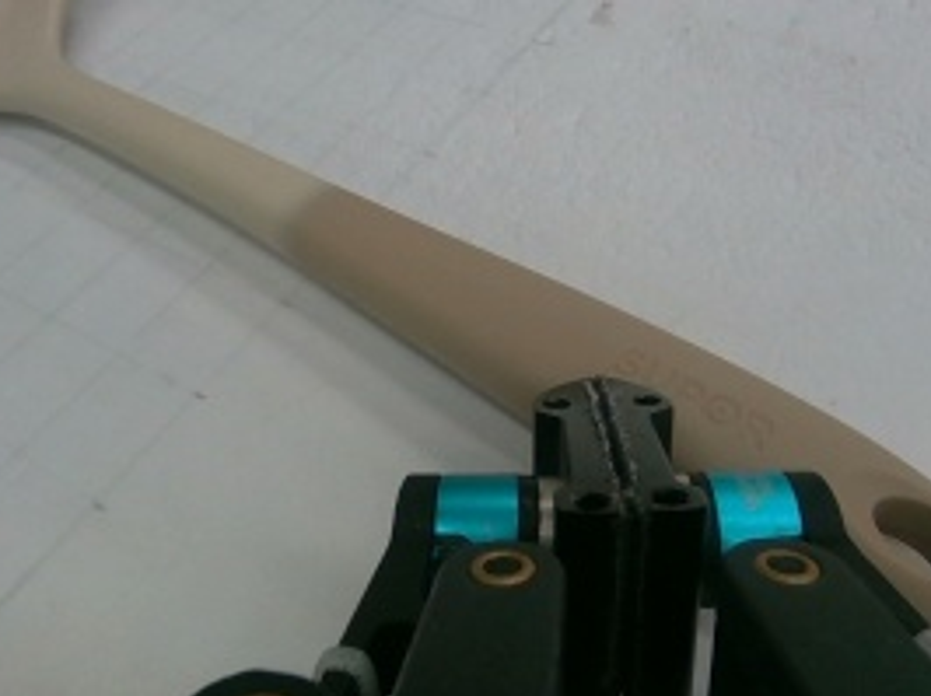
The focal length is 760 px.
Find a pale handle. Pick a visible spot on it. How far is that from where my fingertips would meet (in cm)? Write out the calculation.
Where the fingertips would meet: at (577, 463), depth ≈ 11.2 cm
Pale handle: at (526, 337), depth ≈ 10.4 cm
Forward = object depth - fingertip depth = 10.4 - 11.2 = -0.8 cm
Right of the fingertips ≈ -0.8 cm
Down from the fingertips ≈ -1.8 cm
Total distance = √(forward² + right² + down²) = √((-0.8)² + (-0.8)² + (-1.8)²) = 2.1 cm
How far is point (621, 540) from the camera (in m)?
0.073
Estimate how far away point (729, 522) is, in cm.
7.8
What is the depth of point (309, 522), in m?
0.115
